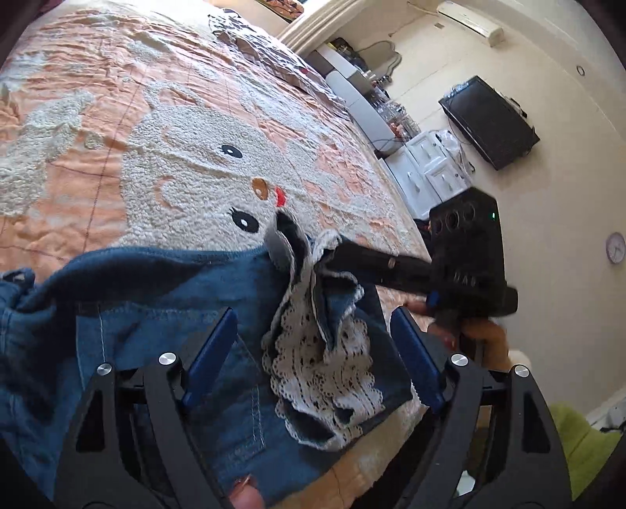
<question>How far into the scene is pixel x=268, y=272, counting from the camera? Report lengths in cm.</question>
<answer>19.8</answer>
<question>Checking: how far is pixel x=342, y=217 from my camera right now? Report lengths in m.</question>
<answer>0.410</answer>
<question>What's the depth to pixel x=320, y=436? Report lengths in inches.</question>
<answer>5.5</answer>
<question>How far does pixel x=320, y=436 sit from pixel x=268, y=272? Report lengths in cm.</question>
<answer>13.9</answer>
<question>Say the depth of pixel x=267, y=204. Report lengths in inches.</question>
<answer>10.9</answer>
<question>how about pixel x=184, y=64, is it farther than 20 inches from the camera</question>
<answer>No</answer>
